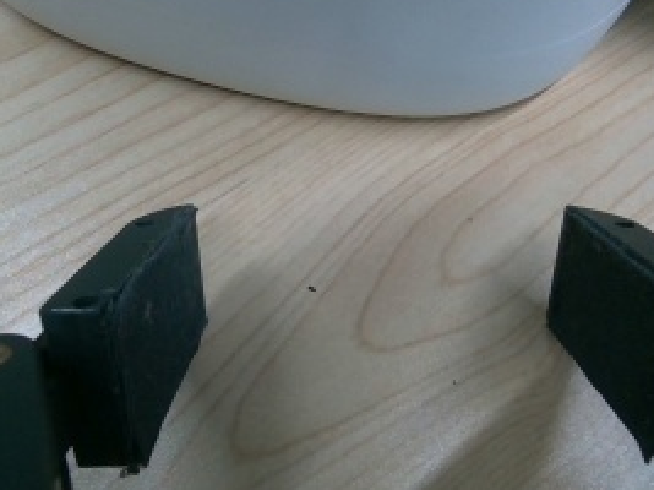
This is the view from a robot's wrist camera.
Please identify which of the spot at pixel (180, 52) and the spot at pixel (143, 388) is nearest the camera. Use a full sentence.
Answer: Between the spot at pixel (143, 388) and the spot at pixel (180, 52), the nearer to the camera turns out to be the spot at pixel (143, 388).
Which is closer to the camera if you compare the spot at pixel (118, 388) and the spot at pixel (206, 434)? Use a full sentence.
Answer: Of the spot at pixel (118, 388) and the spot at pixel (206, 434), the lower depth value goes to the spot at pixel (118, 388).
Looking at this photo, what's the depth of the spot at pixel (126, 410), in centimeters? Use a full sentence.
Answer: In this image, the depth of the spot at pixel (126, 410) is roughly 7.0cm.
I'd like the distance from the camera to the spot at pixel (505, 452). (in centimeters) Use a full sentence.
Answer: The spot at pixel (505, 452) lies at roughly 9.4cm from the camera.
